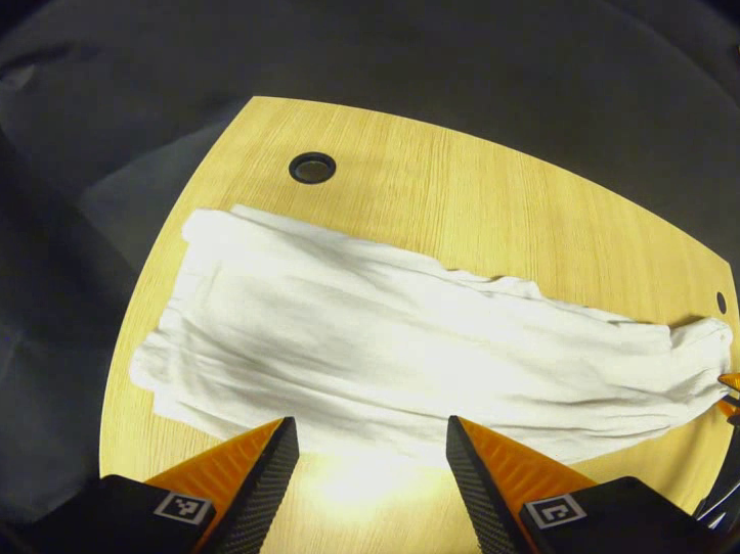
[request] Who's closer to the camera, the spot at pixel (421, 493) or the spot at pixel (299, 130)?
[reply] The spot at pixel (421, 493)
[request] What's the camera depth reading for the spot at pixel (224, 283)? A rough figure will do. Say it as you would aloud.
[reply] Twelve inches
[request] Find the depth of the spot at pixel (442, 303). A rough figure will do. Say it as you would aloud.
[reply] Twelve inches
[request] Distance of the spot at pixel (338, 132) from the lens? A rough figure will do. Say it as you would aloud.
[reply] Sixteen inches
[request] In three-dimensional space, how far apart are the spot at pixel (405, 203) and the spot at pixel (442, 303)? A rough figure will do. Say it as you would aloud.
[reply] Six inches
